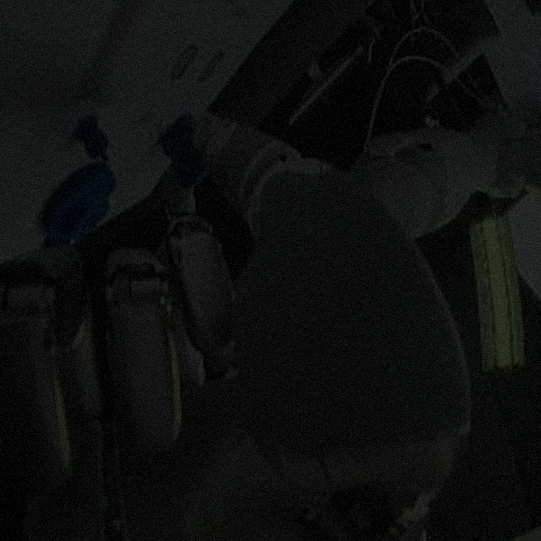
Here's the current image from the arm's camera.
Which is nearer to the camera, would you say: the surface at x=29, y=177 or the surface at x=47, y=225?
surface at x=29, y=177
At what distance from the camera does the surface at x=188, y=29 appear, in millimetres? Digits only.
112
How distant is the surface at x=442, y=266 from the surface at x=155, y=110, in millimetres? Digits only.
2506
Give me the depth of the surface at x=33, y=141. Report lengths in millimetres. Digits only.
83
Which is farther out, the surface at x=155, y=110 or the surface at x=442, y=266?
surface at x=442, y=266
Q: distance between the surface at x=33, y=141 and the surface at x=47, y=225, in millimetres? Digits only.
69
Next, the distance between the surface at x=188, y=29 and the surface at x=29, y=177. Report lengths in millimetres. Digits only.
107
